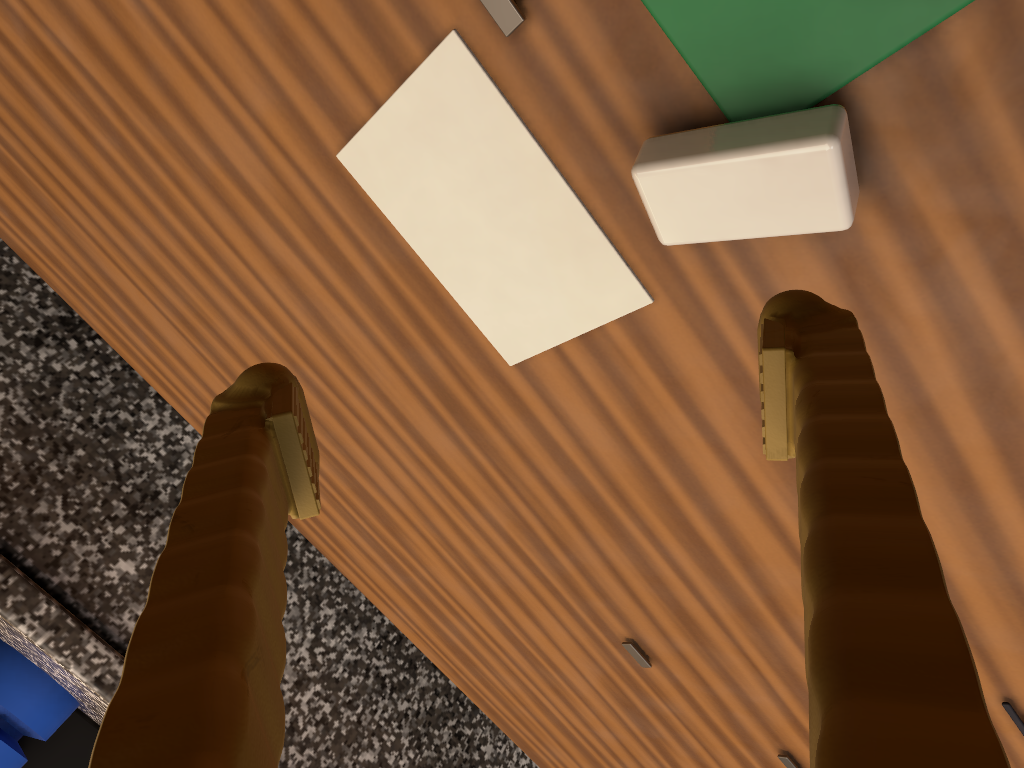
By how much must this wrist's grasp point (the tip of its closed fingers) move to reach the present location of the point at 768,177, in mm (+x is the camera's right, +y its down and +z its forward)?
(102, -88, 72)

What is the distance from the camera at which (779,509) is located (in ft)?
1.565

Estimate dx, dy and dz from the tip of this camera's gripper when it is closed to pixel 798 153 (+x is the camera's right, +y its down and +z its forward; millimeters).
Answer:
(109, -93, 58)

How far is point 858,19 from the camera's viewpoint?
0.914ft

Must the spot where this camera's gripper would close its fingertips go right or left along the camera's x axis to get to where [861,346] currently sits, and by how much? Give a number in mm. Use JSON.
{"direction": "right", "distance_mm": 83}

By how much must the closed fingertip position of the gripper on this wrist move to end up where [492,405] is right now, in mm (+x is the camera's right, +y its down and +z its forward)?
(-21, 16, 319)

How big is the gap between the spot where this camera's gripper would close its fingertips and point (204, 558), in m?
0.124

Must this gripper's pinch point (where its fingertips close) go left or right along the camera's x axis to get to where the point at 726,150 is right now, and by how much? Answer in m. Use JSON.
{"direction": "right", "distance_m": 0.085}

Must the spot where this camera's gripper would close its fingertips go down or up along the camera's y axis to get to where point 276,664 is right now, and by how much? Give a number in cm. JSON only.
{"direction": "down", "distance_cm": 5.0}

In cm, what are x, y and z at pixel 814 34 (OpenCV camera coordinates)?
(12.0, -13.9, 28.9)

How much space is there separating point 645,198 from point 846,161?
0.086m

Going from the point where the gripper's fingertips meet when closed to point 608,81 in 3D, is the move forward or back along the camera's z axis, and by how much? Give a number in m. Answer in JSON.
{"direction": "forward", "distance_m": 0.116}

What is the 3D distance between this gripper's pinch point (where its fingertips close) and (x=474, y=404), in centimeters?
33.1

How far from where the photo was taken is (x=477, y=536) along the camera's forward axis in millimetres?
692

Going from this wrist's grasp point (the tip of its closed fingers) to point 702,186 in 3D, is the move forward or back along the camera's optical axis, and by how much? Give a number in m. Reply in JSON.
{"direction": "forward", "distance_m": 0.089}

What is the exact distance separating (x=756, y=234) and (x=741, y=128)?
48 millimetres

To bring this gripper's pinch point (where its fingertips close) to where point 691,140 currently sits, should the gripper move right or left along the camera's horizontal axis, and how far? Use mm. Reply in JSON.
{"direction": "right", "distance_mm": 74}

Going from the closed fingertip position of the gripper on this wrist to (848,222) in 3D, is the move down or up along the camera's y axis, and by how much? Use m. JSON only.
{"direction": "up", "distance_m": 0.070}

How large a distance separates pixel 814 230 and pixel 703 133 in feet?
0.213

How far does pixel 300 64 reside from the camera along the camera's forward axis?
1.417 feet
